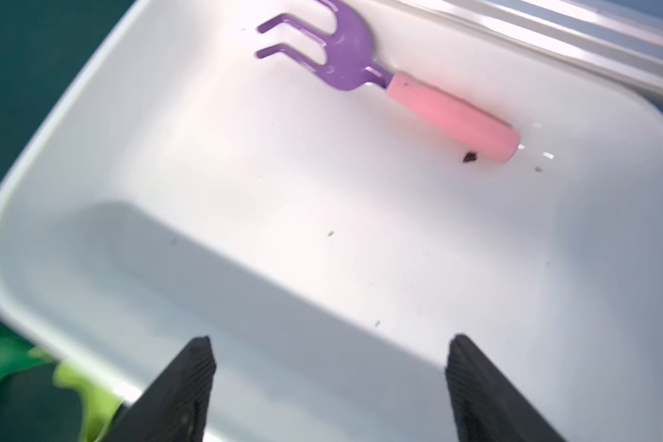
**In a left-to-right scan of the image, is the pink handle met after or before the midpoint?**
after

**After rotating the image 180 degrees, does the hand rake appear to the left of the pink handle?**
no

